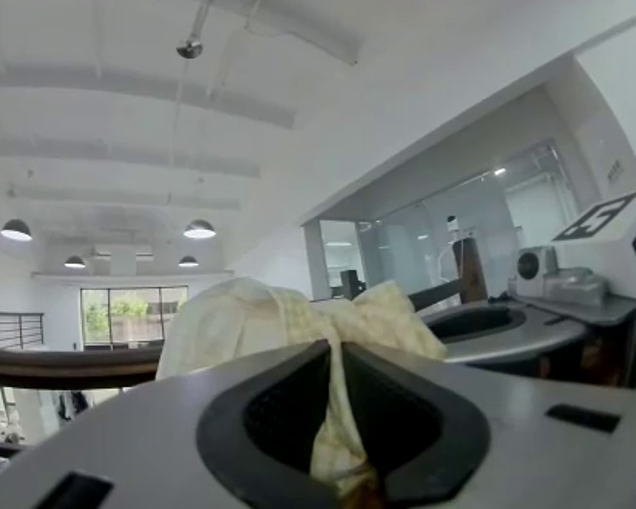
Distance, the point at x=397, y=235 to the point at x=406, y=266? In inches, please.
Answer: 25.0
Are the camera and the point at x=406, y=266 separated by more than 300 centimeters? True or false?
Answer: True
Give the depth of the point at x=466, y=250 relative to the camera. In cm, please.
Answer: 153.6
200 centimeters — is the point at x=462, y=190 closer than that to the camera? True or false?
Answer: False
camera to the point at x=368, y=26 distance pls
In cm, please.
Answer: 180.3
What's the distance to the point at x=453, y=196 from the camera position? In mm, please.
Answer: 3411
